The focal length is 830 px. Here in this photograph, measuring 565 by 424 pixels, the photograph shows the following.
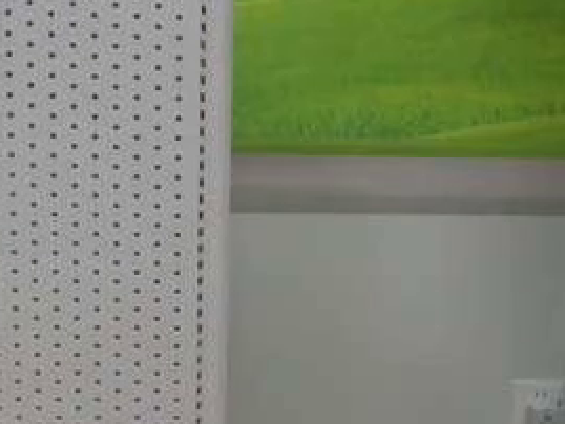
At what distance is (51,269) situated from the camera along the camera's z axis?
683mm

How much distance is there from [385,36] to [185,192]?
62.2 centimetres

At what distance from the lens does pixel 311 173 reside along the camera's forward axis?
48.37 inches

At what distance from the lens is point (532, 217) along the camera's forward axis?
4.169 ft

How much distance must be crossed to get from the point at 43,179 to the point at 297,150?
1.939 feet

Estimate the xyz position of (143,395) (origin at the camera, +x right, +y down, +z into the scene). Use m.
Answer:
(-0.121, 0.160, 0.700)

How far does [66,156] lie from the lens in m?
0.677

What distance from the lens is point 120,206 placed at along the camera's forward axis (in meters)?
0.685

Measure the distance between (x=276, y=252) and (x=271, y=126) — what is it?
0.183 meters

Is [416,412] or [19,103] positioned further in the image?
[416,412]

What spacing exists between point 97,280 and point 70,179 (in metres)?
0.087

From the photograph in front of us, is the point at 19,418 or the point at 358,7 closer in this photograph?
the point at 19,418

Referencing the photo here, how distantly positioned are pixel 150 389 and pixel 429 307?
2.160 ft

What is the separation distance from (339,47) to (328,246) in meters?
0.287

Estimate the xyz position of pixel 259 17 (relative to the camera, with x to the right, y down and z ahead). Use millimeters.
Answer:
(-35, -270, 1201)

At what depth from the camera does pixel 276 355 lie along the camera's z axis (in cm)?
124.7

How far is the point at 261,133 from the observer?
3.986 feet

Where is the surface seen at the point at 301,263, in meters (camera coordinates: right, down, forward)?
(0.026, 0.079, 1.238)

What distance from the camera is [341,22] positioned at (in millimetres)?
1214

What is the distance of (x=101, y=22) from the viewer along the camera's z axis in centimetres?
67.2
